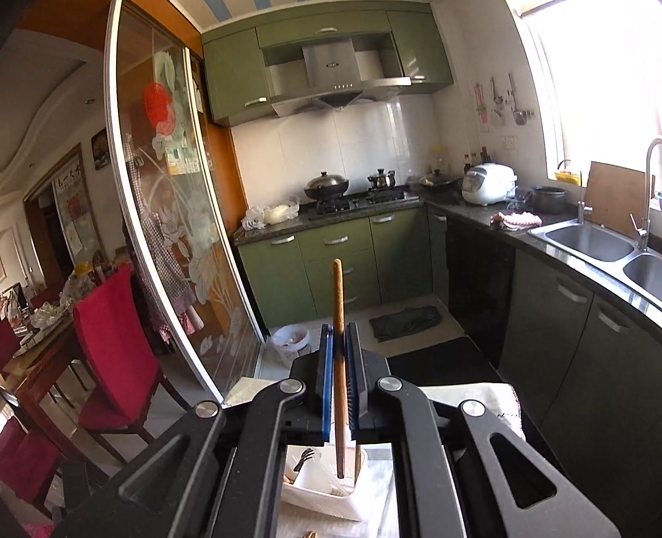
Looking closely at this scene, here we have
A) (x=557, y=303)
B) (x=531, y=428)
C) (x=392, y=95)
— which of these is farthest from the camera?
(x=392, y=95)

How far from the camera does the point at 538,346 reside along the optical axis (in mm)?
750

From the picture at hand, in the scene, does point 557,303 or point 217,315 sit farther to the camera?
point 217,315

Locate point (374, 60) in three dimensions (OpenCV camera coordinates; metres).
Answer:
(0.359, -1.736, 1.709)

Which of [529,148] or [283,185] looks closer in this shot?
[529,148]

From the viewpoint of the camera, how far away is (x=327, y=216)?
5.522 feet

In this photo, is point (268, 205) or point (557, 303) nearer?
point (557, 303)

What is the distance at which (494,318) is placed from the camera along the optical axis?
3.530 feet

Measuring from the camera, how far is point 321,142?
1.97 m

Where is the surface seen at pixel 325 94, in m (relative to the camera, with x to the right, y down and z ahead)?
(-0.040, -1.124, 1.462)

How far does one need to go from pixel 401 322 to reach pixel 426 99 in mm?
1860

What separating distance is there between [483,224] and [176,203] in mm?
1354

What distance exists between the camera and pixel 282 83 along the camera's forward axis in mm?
1729

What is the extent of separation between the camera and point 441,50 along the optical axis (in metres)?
1.36

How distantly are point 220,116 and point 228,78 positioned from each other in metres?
0.29

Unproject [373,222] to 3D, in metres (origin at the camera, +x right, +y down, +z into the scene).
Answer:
(0.268, -0.293, 1.677)

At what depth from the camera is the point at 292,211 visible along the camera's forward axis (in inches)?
74.17

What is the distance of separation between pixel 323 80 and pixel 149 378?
208.1 cm

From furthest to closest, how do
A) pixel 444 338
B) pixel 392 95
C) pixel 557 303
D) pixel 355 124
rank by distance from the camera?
pixel 355 124 > pixel 392 95 > pixel 444 338 > pixel 557 303

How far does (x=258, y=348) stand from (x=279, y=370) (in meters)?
0.24

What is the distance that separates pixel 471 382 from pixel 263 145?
2.17m

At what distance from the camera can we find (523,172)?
48.11 inches

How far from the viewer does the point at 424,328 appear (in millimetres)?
1680
